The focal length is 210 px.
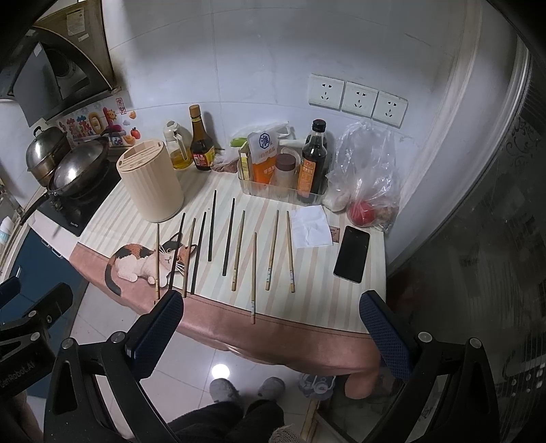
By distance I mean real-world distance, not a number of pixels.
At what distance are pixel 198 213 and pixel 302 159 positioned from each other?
327 mm

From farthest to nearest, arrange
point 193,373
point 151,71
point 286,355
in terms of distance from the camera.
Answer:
point 193,373 > point 151,71 > point 286,355

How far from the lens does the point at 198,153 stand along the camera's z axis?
2.029 feet

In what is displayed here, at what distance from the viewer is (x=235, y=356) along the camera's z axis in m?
1.01

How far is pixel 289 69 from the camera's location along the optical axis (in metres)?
0.41

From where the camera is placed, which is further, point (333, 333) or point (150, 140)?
point (150, 140)

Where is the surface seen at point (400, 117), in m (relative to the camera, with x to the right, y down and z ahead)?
(0.341, -0.308, 0.423)

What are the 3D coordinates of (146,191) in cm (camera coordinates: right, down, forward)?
(-31.9, -10.5, 45.6)

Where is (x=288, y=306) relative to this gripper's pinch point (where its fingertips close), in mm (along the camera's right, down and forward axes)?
(34, 126, 311)

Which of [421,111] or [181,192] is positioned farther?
[181,192]

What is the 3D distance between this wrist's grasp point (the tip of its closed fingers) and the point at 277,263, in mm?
373

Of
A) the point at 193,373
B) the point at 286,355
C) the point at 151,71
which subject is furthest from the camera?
the point at 193,373

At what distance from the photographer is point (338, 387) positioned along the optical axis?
2.310 ft

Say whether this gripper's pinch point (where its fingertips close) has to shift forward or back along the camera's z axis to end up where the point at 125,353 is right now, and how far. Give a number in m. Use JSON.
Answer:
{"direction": "back", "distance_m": 0.071}

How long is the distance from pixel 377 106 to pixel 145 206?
2.209ft

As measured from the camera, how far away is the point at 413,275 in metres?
0.63

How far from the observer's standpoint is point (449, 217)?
1.302 ft

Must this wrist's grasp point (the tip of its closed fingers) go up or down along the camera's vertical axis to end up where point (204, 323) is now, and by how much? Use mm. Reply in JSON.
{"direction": "down", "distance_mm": 161}

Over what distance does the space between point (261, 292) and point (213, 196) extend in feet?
1.08

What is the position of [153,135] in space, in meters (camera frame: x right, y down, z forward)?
(-0.482, -0.392, 0.683)

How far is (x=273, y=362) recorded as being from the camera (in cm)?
42.9

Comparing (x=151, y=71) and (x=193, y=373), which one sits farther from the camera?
(x=193, y=373)

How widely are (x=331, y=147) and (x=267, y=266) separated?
39.7cm

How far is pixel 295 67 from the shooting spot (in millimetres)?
404

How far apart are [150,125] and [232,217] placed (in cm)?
52.5

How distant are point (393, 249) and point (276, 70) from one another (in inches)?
26.80

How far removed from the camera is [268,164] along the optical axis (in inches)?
22.71
